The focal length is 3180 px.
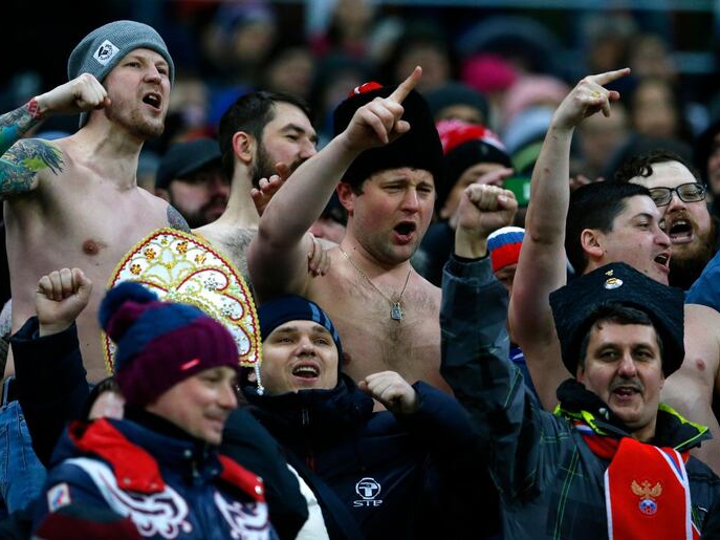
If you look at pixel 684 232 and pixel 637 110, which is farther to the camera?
pixel 637 110

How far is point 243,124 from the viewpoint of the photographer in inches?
632

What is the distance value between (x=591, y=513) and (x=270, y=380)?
1.67 meters

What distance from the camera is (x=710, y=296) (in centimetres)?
1460

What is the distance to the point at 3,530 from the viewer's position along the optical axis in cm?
1034

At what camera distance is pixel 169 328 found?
9489 mm

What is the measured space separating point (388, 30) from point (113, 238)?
16721mm

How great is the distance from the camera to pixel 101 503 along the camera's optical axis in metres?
9.17

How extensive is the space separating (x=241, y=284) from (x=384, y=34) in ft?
58.0

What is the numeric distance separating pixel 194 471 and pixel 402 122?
8.48 ft

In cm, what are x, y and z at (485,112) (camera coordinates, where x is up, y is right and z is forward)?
(106, 85, 2144)

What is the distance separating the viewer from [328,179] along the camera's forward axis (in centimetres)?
1201

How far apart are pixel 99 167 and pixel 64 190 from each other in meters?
0.46

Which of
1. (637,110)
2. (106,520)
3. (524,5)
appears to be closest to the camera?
(106,520)

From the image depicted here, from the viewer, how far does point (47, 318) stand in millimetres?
11407

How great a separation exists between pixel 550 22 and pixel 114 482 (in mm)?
23363

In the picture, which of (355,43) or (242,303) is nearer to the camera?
(242,303)

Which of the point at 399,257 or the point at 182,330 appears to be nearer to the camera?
the point at 182,330

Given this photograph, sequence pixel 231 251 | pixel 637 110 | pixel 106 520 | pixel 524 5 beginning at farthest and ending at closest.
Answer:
pixel 524 5
pixel 637 110
pixel 231 251
pixel 106 520

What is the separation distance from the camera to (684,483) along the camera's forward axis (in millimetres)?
11657

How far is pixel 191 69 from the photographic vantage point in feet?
89.7

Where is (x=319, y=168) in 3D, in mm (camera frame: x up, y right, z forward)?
(383, -154, 11984)

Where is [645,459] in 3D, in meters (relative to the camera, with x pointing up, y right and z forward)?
(-0.69, 1.04, 11.63)
